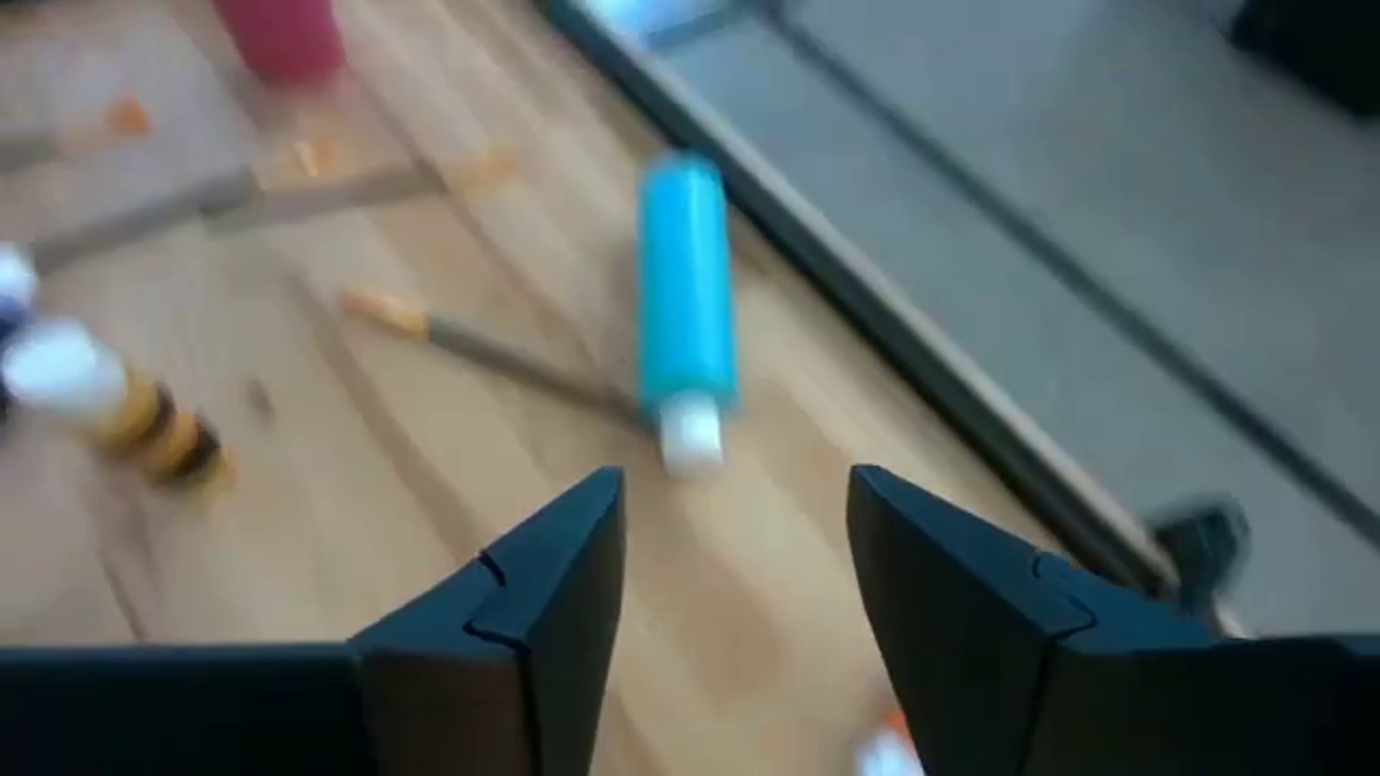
If a caption for this image read 'the pink cup is on the right, the teal bottle at column 686, row 345 is on the left', would the caption contain an error? yes
Were the pink cup swapped with the teal bottle at column 686, row 345, would the pink cup move toward the right side of the frame? yes
